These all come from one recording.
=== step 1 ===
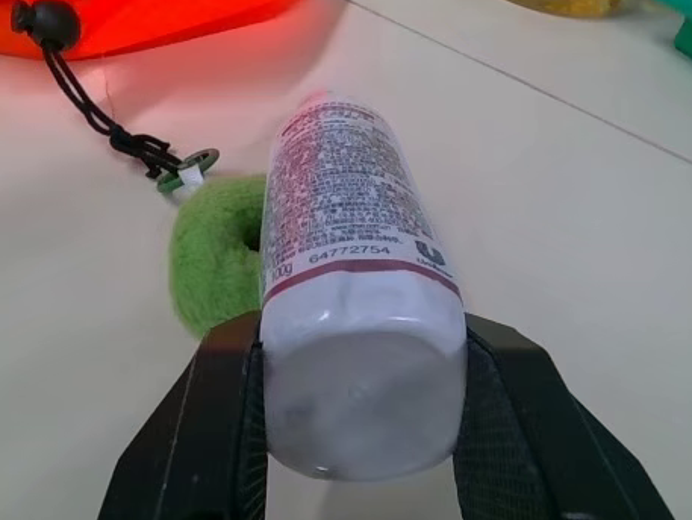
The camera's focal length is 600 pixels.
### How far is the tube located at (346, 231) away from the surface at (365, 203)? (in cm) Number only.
1.0

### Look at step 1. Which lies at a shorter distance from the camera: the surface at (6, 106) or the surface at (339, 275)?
surface at (339, 275)

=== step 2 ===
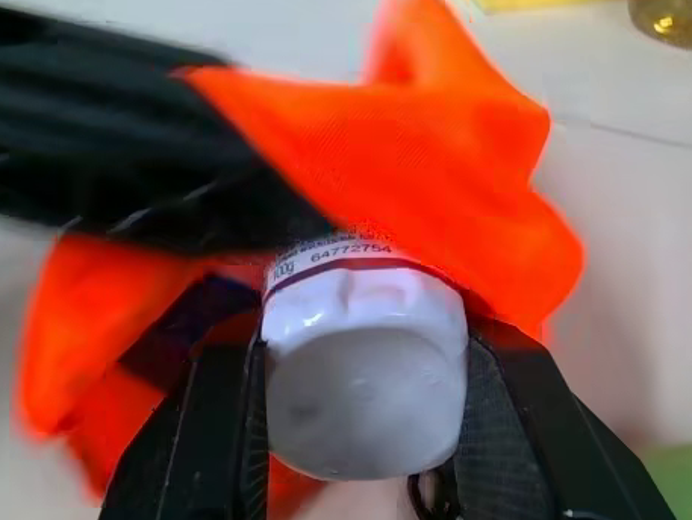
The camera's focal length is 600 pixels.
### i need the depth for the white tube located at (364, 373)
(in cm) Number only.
8.0

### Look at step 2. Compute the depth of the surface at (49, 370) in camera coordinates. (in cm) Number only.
8.9

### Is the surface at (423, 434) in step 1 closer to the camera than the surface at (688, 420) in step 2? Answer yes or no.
Yes

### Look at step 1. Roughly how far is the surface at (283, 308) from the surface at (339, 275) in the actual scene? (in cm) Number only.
0.9

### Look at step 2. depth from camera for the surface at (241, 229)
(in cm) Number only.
8.7

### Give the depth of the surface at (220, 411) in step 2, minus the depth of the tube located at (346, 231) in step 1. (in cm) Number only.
-2.4

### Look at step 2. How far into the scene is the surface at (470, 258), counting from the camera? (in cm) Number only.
8.7

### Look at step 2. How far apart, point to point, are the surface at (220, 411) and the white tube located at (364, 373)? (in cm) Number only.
2.2

